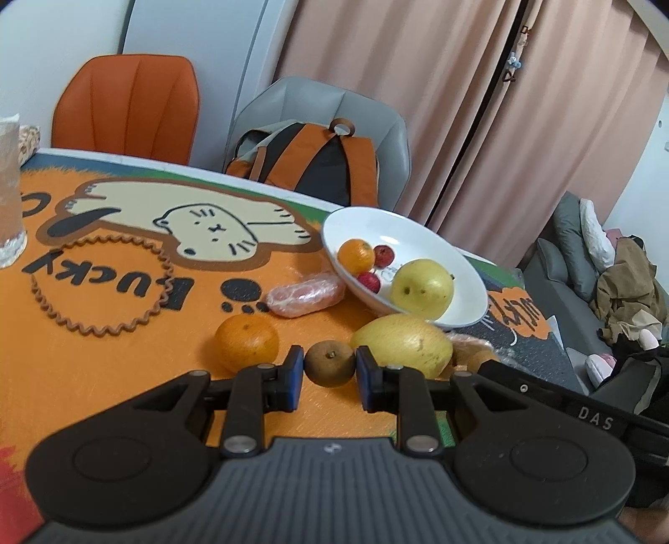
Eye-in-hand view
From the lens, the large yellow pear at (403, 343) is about 7.9 in away.
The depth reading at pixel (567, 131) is 50.3 in.
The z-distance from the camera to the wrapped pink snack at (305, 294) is 10.2 in.
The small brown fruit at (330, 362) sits 5.2 in from the camera.
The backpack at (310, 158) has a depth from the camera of 26.2 in.
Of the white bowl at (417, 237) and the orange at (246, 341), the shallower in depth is the orange.
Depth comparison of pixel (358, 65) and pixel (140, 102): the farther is pixel (358, 65).
